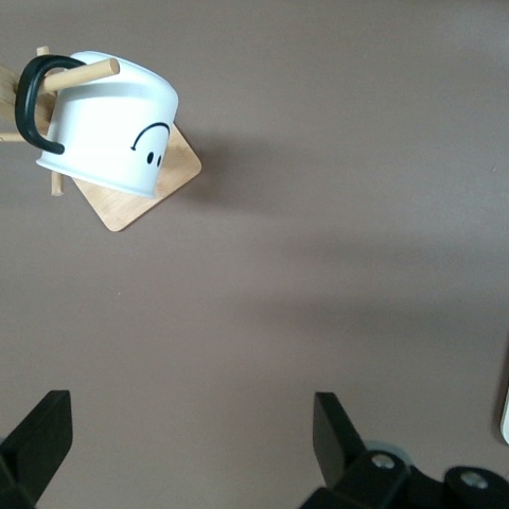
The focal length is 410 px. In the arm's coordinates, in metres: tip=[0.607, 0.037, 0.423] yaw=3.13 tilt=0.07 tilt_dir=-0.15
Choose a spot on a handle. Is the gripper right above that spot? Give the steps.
Handle: at (41, 64)
Where the gripper would land: (231, 278)
Error right in the picture ≈ -0.105 m
Error up in the picture ≈ 0.180 m
Picture right, in the arm's axes = (cos(yaw), sin(yaw)) = (cos(3.13), sin(3.13)) = (-1.000, 0.012)
Picture up, in the arm's axes = (-sin(yaw), cos(yaw)) = (-0.012, -1.000)
Move = error right · picture right + error up · picture up = -0.105 · (-1.000, 0.012) + 0.180 · (-0.012, -1.000) = (0.103, -0.181) m
Target = tip + move = (0.607, 0.037) + (0.103, -0.181) = (0.710, -0.144) m
Length of the move = √(0.103² + (-0.181)²) = 0.208 m
Lined up (within 0.02 m)? 0.208 ≥ 0.02, so no
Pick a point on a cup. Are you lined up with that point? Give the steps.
Cup: at (110, 122)
Where the gripper would land: (231, 278)
Error right in the picture ≈ -0.070 m
Error up in the picture ≈ 0.148 m
Picture right, in the arm's axes = (cos(yaw), sin(yaw)) = (cos(3.13), sin(3.13)) = (-1.000, 0.012)
Picture up, in the arm's axes = (-sin(yaw), cos(yaw)) = (-0.012, -1.000)
Move = error right · picture right + error up · picture up = -0.070 · (-1.000, 0.012) + 0.148 · (-0.012, -1.000) = (0.068, -0.149) m
Target = tip + move = (0.607, 0.037) + (0.068, -0.149) = (0.675, -0.112) m
Length of the move = √(0.068² + (-0.149)²) = 0.164 m
Lined up (within 0.02 m)? 0.164 ≥ 0.02, so no
